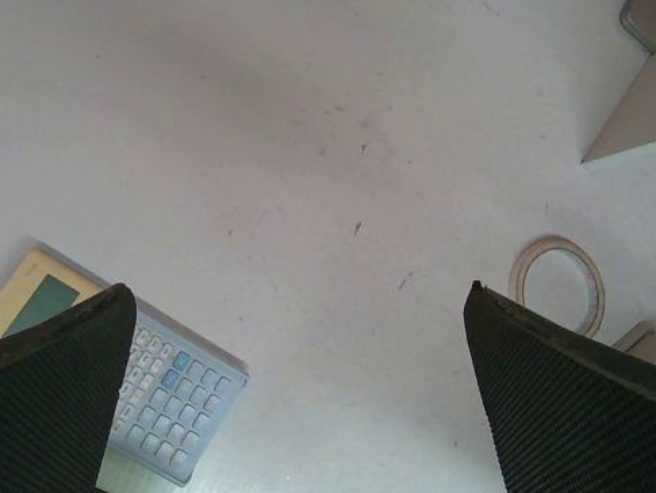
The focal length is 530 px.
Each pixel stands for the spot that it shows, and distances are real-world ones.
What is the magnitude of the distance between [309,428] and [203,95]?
0.250 m

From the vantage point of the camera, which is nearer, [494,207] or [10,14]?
[10,14]

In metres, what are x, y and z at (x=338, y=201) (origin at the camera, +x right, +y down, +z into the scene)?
(0.008, -0.034, 0.403)

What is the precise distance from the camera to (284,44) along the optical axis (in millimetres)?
400

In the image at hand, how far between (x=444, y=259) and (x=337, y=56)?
7.14 inches

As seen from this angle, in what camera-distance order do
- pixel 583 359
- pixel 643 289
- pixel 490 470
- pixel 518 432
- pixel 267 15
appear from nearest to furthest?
pixel 583 359, pixel 518 432, pixel 267 15, pixel 490 470, pixel 643 289

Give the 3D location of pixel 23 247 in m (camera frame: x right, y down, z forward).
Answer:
(-0.194, 0.000, 0.329)

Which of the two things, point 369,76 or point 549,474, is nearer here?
point 549,474

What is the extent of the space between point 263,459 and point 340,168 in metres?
0.217

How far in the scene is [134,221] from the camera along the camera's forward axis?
353mm

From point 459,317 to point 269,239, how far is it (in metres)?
0.165

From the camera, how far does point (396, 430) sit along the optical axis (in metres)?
0.404

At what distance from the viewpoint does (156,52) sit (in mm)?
367

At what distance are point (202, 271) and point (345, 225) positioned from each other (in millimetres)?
112

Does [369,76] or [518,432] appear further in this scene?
[369,76]

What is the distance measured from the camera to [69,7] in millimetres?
350

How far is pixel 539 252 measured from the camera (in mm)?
457

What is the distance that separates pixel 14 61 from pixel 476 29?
0.364 meters

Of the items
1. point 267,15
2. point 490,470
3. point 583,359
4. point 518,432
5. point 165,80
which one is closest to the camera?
point 583,359

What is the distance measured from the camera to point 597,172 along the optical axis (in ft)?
1.607

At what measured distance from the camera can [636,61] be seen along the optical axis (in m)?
0.519

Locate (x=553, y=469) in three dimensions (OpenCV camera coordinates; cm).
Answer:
(4.2, 4.1, 10.1)

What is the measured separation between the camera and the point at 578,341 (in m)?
0.104
